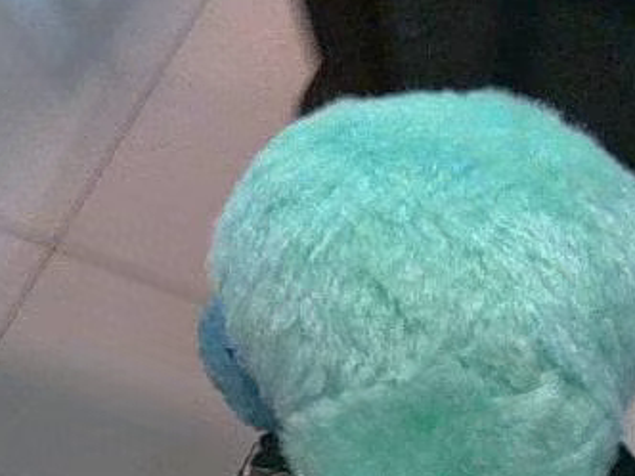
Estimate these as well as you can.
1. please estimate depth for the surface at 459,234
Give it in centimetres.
Approximately 7.6 centimetres.
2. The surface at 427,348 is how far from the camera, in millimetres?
Around 72 millimetres.
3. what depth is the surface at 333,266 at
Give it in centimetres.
Depth: 7.7 centimetres.
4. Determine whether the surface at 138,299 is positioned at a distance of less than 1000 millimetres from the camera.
yes
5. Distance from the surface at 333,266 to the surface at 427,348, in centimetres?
That's roughly 1.2 centimetres.
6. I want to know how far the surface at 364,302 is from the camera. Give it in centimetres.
7.4 centimetres or so.
